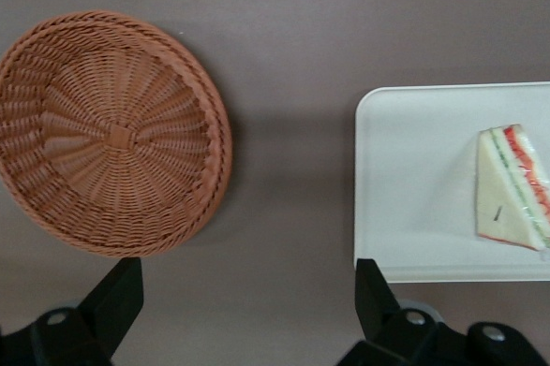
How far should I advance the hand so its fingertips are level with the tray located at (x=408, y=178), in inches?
12 in.

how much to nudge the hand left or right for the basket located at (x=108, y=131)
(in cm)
Left 20 cm.

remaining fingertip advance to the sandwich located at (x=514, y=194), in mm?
227 mm.

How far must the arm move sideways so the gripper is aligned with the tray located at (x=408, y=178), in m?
Right 0.18 m.

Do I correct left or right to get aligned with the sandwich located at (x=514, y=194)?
Right.

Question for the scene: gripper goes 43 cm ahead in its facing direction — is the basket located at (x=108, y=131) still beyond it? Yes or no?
No.

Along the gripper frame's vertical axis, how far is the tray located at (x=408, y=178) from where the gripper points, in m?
Down 0.04 m.

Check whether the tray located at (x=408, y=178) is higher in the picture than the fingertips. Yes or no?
Yes.

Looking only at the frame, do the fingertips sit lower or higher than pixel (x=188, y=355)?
Higher.

